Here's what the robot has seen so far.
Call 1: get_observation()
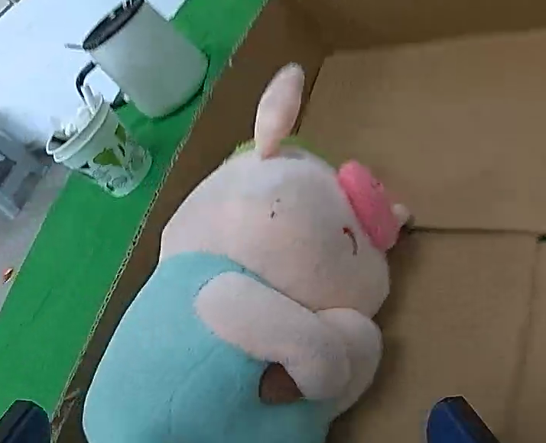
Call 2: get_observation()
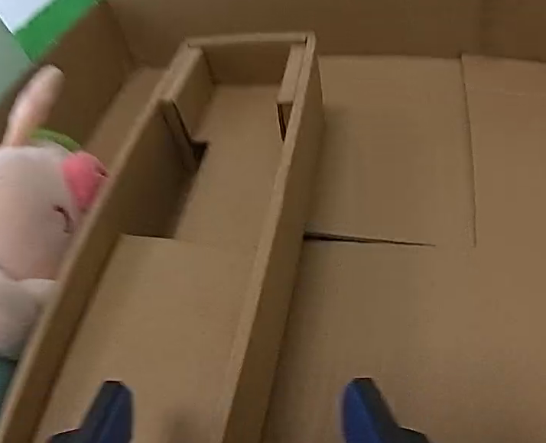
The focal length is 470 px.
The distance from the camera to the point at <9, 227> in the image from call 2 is 160 millimetres.
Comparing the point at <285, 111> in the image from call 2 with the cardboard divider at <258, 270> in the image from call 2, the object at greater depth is the point at <285, 111> in the image from call 2.
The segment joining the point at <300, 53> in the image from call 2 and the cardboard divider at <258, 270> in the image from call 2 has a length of 133 millimetres.
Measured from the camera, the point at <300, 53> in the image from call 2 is 235 millimetres away.
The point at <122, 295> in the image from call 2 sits 175 millimetres from the camera.
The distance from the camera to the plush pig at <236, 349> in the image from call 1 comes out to 136 millimetres.
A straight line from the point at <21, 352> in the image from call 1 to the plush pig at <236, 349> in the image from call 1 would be 299 millimetres long.
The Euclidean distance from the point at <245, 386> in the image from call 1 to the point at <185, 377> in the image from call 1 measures 18 millimetres.
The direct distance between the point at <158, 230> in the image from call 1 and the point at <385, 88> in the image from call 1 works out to 174 millimetres.
